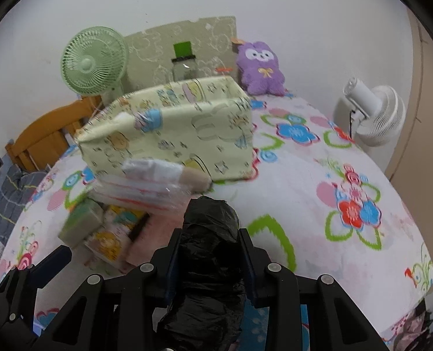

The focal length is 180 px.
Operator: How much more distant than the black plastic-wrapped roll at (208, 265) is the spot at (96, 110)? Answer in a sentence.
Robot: Behind the black plastic-wrapped roll at (208, 265), at a greater camera distance, sits the spot at (96, 110), by 19.1 in.
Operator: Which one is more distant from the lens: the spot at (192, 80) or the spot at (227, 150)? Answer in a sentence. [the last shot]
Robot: Of the spot at (192, 80) and the spot at (227, 150), the more distant from the viewpoint is the spot at (192, 80).
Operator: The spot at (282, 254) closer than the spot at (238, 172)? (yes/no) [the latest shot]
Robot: Yes
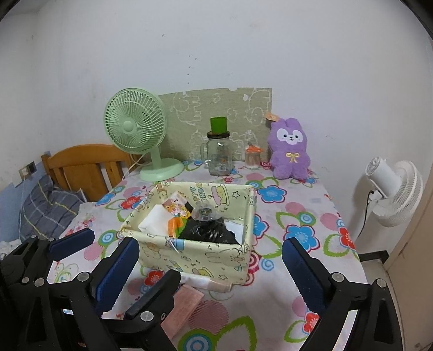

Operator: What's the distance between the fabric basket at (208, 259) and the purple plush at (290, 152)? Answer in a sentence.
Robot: The fabric basket at (208, 259) and the purple plush at (290, 152) are 17.1 in apart.
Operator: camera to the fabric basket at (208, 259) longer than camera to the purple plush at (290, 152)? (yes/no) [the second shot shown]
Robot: No
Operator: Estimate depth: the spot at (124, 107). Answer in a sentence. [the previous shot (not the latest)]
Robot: In camera coordinates, the spot at (124, 107) has a depth of 10.4 in.
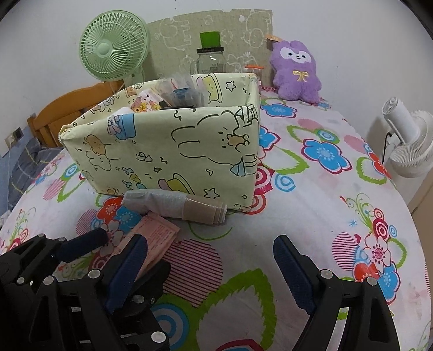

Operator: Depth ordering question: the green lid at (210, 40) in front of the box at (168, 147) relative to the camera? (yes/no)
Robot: No
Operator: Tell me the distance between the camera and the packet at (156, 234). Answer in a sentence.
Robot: From the lens, the packet at (156, 234) is about 5.6 in away.
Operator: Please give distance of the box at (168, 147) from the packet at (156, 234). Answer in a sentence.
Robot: The direct distance between the box at (168, 147) and the packet at (156, 234) works out to 2.9 in.
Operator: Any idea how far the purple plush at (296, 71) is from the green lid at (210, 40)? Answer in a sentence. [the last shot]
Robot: A string stretched from the purple plush at (296, 71) to the green lid at (210, 40) would measure 9.1 in.
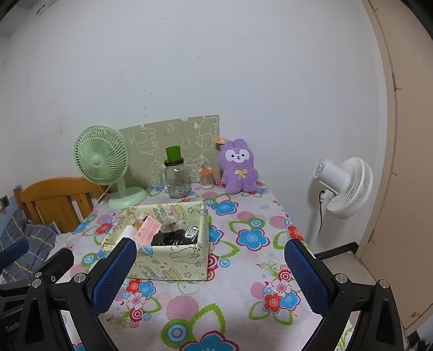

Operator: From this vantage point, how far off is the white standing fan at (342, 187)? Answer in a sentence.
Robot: The camera is separated from the white standing fan at (342, 187) by 24.6 in.
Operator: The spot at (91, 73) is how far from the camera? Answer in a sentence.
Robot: The image puts the spot at (91, 73) at a depth of 22.6 in.
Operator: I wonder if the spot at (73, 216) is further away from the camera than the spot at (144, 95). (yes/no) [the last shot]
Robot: Yes
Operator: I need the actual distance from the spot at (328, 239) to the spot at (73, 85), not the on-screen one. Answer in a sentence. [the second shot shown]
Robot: The real-world distance between the spot at (328, 239) and the spot at (73, 85) is approximately 48.5 in.
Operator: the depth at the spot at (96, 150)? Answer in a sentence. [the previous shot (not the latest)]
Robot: The spot at (96, 150) is at a depth of 5.4 in.
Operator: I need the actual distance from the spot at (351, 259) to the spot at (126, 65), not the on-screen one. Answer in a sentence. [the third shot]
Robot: The distance from the spot at (351, 259) to the spot at (126, 65) is 21.9 in.
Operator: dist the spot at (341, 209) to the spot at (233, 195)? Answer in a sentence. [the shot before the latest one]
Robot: The direct distance between the spot at (341, 209) and the spot at (233, 195) works out to 4.7 in.
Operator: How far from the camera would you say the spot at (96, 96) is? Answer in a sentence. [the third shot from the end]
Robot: Looking through the camera, the spot at (96, 96) is about 26.0 in away.
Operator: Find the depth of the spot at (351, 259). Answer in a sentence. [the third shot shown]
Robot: Along the camera's viewing axis, the spot at (351, 259) is 4.4 in out.
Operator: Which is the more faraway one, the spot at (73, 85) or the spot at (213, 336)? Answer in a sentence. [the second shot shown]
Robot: Of the spot at (73, 85) and the spot at (213, 336), the camera is farther from the spot at (73, 85).
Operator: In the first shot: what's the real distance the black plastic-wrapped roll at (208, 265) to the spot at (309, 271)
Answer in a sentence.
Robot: Between the black plastic-wrapped roll at (208, 265) and the spot at (309, 271), the distance is 3.8 in.
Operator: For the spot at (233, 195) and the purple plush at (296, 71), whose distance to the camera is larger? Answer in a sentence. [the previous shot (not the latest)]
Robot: From the camera's viewpoint, the farther of the spot at (233, 195) and the purple plush at (296, 71) is the purple plush at (296, 71).
